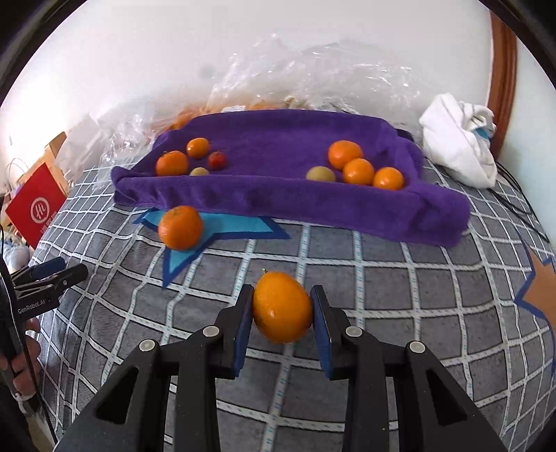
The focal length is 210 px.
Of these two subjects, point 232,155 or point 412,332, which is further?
point 232,155

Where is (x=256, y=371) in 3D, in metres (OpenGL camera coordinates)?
(-0.015, -0.080, -0.108)

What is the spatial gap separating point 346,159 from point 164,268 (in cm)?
20.8

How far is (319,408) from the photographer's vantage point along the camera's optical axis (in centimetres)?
8.8

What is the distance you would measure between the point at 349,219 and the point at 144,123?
1.388ft

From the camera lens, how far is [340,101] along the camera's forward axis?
1.001 feet

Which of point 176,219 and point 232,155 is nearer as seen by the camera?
point 176,219

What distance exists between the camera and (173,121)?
0.344m

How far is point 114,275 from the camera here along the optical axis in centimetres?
15.5

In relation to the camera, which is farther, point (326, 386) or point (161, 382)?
point (326, 386)

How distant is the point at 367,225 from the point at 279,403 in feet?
0.477

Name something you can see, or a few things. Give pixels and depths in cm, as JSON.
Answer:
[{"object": "purple towel", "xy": [278, 198], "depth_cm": 17.6}, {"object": "grey checked bedspread", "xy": [382, 296], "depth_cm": 13.3}]

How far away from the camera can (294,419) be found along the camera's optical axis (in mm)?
84

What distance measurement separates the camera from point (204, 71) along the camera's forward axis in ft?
1.215

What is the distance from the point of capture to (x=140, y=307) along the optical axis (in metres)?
0.136

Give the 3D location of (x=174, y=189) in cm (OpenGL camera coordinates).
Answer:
(-10.7, 4.6, -19.0)

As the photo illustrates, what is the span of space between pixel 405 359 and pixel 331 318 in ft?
0.121

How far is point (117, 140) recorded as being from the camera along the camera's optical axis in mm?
311
